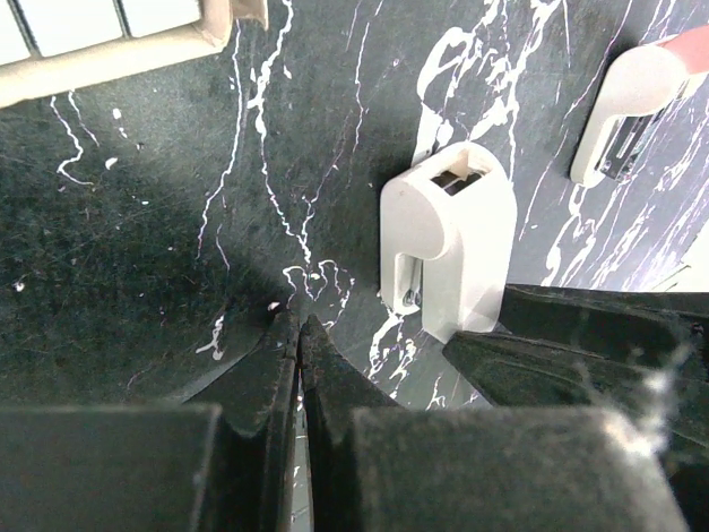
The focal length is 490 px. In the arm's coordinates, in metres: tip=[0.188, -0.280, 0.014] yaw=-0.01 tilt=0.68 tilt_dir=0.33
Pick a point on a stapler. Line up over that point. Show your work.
Stapler: pixel (449, 206)
Spot straight below the gripper: (292, 318)
Gap right in the picture ≈ 0.032 m
Gap up in the picture ≈ 0.041 m
Picture right, in the arm's axes = (cos(yaw), sin(yaw)) = (cos(-0.01), sin(-0.01)) = (1.000, -0.010)
Picture up, in the arm's axes = (-sin(yaw), cos(yaw)) = (0.010, 1.000)
Move = gap right · picture right + gap up · picture up = 0.032 · (1.000, -0.010) + 0.041 · (0.010, 1.000) = (0.032, 0.041) m
New position = tip + move = (0.188, -0.280) + (0.032, 0.041) = (0.220, -0.239) m
Length of the move = √(0.032² + 0.041²) = 0.052 m
Lined up before the move (within 0.02 m)? 0.052 ≥ 0.02, so no
